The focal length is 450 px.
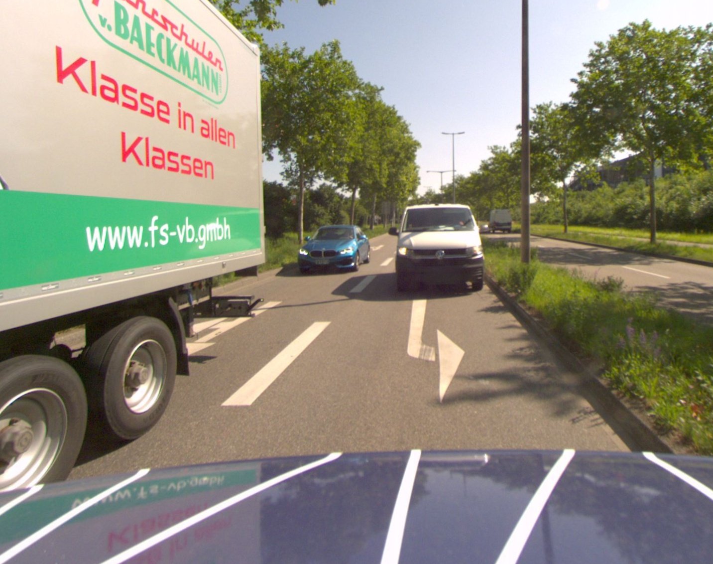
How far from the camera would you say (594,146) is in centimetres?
2443

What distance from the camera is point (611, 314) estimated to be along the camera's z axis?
21.0ft

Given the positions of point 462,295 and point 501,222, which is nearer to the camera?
point 462,295

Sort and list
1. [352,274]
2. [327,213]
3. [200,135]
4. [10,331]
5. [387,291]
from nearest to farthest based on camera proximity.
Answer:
1. [10,331]
2. [200,135]
3. [387,291]
4. [352,274]
5. [327,213]

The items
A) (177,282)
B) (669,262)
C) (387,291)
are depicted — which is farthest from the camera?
(669,262)

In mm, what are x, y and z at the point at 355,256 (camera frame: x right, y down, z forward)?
(16, -810, 13821)

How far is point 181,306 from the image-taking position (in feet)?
14.2

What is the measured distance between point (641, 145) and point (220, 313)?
71.9 feet

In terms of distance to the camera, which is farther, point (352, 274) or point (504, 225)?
point (504, 225)

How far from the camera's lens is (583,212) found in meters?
61.6

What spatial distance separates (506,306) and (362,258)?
25.0 ft

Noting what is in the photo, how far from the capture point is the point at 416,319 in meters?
7.70

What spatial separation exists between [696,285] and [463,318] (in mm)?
7448

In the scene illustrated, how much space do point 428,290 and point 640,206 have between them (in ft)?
144

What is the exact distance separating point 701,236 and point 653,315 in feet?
98.2

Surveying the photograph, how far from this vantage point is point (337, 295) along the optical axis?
34.5 feet

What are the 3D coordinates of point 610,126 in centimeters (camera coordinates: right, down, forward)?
(1246, -755, 2004)

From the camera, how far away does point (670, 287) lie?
10.4 m

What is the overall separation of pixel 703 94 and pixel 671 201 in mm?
24579

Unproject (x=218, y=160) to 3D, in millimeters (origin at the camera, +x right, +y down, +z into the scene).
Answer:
(-1338, -1216, 4573)

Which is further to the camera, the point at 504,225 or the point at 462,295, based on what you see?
the point at 504,225

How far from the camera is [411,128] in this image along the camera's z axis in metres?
49.1

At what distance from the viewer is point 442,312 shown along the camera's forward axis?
8.15 m
